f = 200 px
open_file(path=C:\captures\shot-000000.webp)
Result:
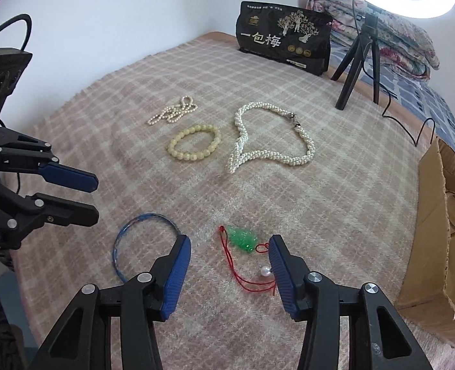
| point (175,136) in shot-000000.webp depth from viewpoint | 23 centimeters. |
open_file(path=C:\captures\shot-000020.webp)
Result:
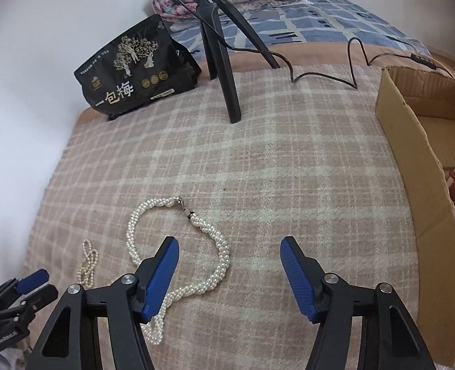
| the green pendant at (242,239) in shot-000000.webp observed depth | 16 centimeters. |
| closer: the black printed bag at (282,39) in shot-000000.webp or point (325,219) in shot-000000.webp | Point (325,219) in shot-000000.webp. |
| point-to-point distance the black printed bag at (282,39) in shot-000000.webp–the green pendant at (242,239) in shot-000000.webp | 43 centimeters. |
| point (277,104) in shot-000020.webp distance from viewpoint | 22 centimeters. |
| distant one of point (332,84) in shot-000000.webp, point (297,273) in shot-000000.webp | Point (332,84) in shot-000000.webp. |
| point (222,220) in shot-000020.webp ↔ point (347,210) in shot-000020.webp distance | 10 centimeters. |
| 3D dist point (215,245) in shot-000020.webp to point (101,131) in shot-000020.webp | 36 centimeters. |
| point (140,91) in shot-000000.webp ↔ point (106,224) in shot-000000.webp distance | 25 centimeters. |
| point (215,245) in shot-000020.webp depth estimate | 16 centimeters. |
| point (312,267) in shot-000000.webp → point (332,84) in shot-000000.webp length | 37 centimeters. |
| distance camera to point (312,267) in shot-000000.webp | 14 centimeters. |
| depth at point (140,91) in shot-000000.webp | 30 centimeters. |
